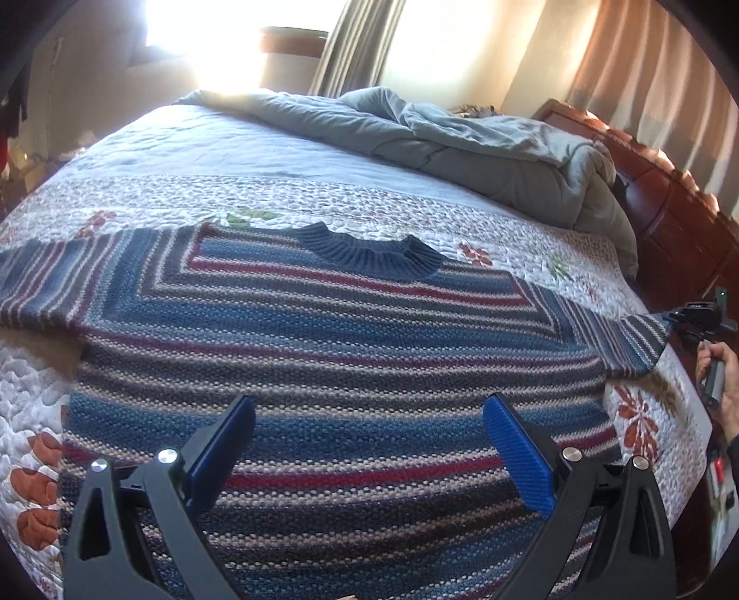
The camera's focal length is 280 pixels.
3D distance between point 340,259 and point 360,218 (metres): 0.146
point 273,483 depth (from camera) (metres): 0.131
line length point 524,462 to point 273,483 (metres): 0.127
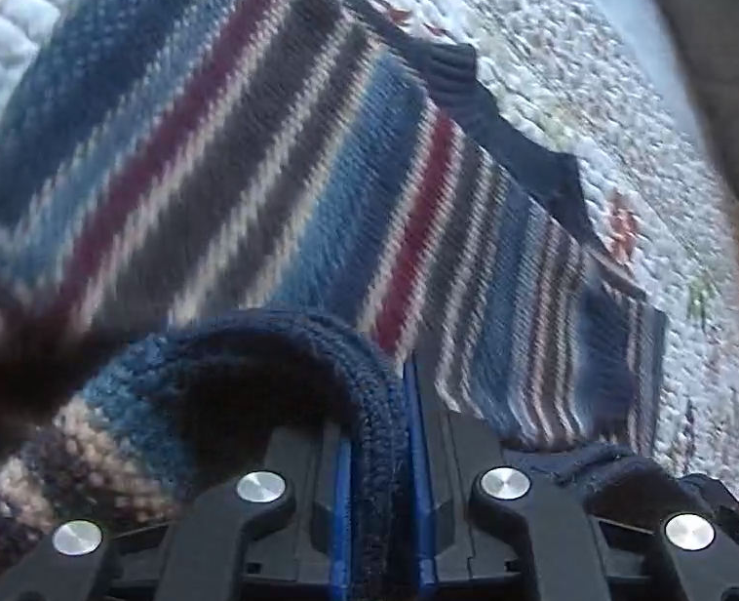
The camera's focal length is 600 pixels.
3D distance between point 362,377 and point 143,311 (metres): 0.085
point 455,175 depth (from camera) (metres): 0.273
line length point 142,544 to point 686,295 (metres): 0.655
